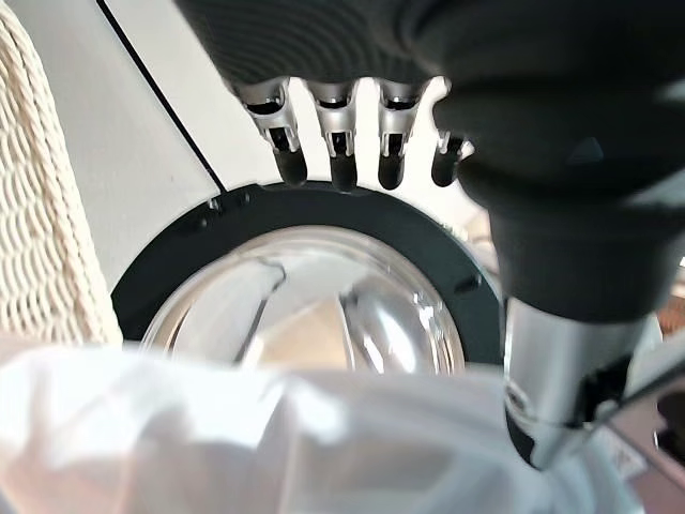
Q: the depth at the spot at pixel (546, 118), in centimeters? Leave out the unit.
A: 5.0
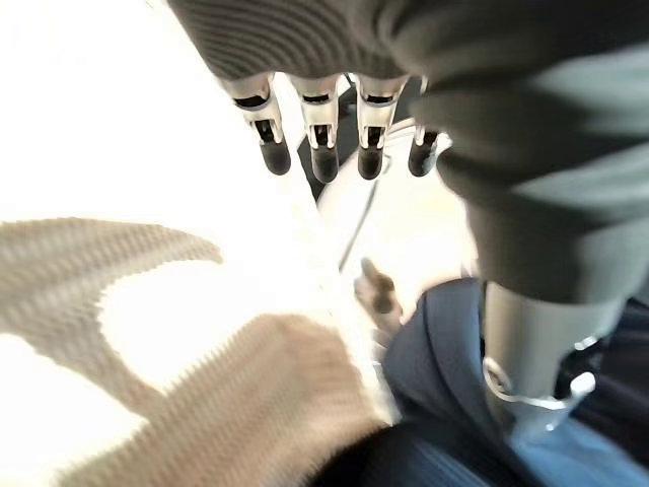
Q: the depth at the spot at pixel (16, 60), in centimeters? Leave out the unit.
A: 10.8
